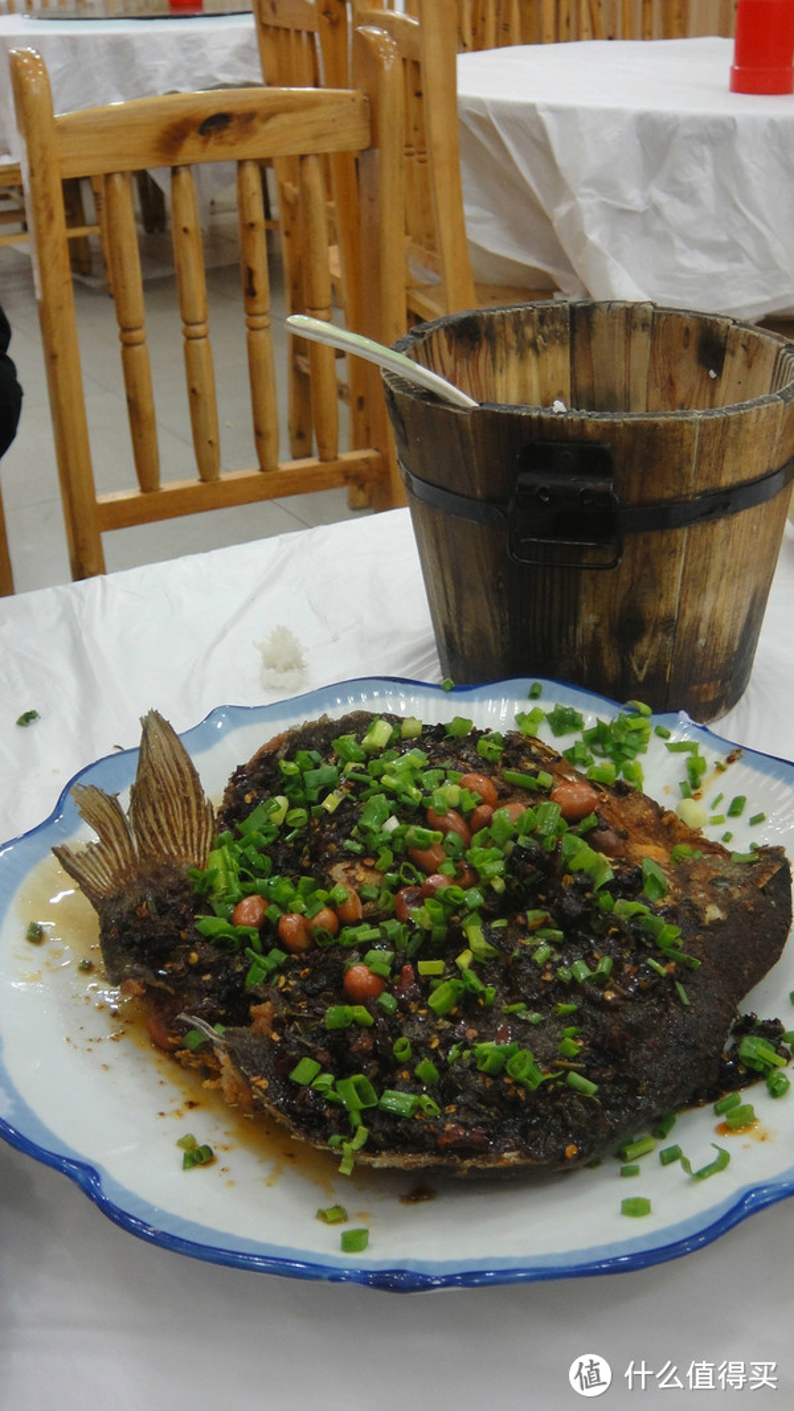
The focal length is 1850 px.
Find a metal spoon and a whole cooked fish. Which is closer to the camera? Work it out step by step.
Metal spoon: at (379, 357), depth: about 114.0 cm
Whole cooked fish: at (429, 943), depth: about 91.6 cm
Compare the depths: 91.6 < 114.0
Closer to the camera: whole cooked fish
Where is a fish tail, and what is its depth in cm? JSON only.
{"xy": [146, 819], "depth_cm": 96.3}
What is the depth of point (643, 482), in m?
1.106
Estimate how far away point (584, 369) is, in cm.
132.9
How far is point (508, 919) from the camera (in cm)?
93.3
